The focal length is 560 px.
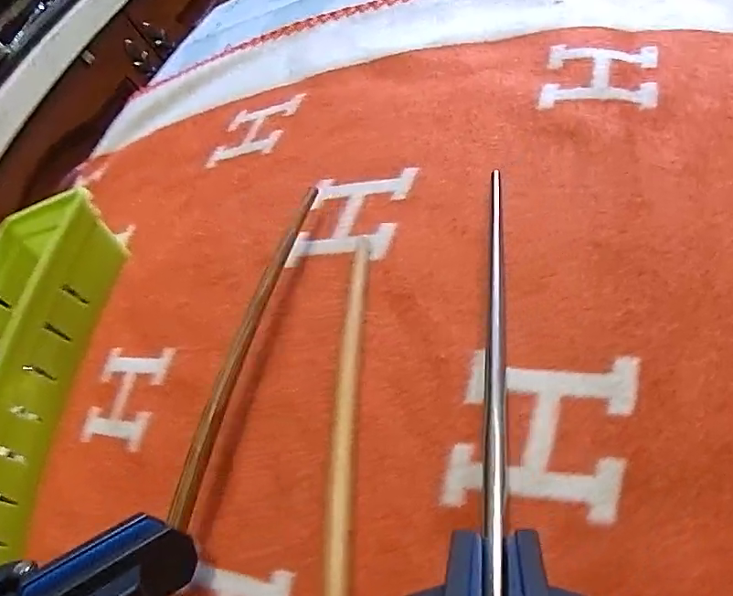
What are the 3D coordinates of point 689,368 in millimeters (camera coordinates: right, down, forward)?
(81, 16, 124)

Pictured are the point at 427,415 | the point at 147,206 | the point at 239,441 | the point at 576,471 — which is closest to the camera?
the point at 576,471

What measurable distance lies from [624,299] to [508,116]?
9.6 centimetres

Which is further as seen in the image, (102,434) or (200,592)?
(102,434)

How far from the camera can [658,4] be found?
213 mm

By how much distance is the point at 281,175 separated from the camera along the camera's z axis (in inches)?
9.75

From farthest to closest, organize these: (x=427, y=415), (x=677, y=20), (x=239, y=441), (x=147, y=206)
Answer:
(x=147, y=206)
(x=677, y=20)
(x=239, y=441)
(x=427, y=415)

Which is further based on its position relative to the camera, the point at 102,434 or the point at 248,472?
the point at 102,434

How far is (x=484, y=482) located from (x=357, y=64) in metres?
0.228

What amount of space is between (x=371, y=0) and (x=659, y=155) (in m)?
0.242

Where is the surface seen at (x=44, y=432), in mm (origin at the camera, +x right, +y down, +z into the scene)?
(-158, 55, 232)

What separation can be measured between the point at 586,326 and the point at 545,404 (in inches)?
0.99

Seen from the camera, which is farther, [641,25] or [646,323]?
[641,25]

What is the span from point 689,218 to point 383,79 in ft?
0.534

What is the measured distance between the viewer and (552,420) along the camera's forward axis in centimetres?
13.4

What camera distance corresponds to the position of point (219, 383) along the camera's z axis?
7.48 inches

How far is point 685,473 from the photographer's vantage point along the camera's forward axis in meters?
0.111

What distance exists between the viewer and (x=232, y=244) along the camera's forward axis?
23.7 centimetres

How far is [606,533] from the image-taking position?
0.370ft

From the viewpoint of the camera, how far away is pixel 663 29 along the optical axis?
0.658 ft

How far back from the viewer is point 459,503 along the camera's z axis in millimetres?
133

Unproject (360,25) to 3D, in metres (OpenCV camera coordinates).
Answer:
(-0.011, -0.162, 0.306)

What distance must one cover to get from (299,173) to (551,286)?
0.131 meters
